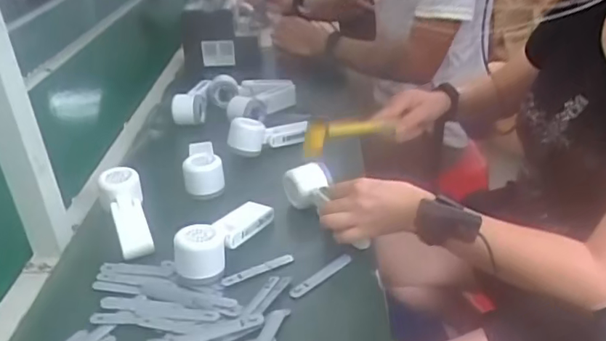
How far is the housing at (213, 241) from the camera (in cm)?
70.6
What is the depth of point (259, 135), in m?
0.92
